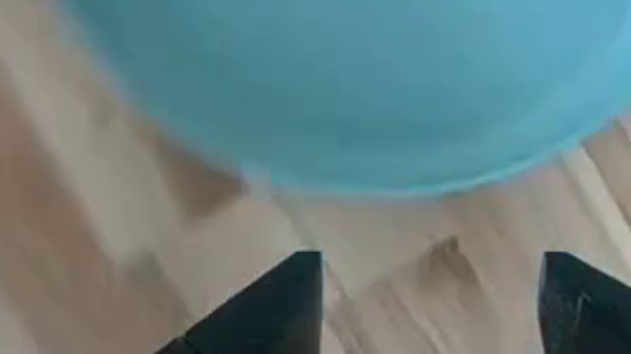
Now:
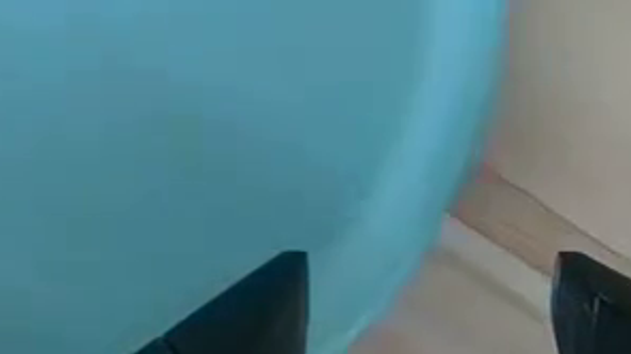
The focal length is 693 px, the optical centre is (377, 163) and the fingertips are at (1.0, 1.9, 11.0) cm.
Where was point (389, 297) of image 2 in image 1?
[514, 177]
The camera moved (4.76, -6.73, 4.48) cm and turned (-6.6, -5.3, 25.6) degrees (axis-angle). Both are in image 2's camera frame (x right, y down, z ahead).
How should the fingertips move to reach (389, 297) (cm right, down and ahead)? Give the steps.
Same point in image 1: (514, 177)
Lens distortion: small
Corrected for the turn = (514, 177) rotated by (6.6, 5.3, -25.6) degrees = (556, 22)
Parallax in y = 22 - 297 = -275 px
Pixels from centre = 22 - 163 = -141 px
Depth = (focal length * move down - pixels from centre * move ahead) / parallax = (693 * (-6.73) - (-141) * 4.48) / (-275) = (-4663.89 - (-631.68)) / (-275) = -4032.21 / (-275) = 14.7 cm
Right of the camera = (x - centre x) * depth / focal length = (389 - 377) * 14.7 / 693 = 0.3 cm
Down from the camera = (y - centre y) * depth / focal length = (297 - 163) * 14.7 / 693 = 2.8 cm
Offset = (right, down, depth) - fingertips = (0.3, 2.8, 14.7) - (1.0, 1.9, 11.0) = (-0.7, 0.9, 3.7) cm
Between the fingers? no
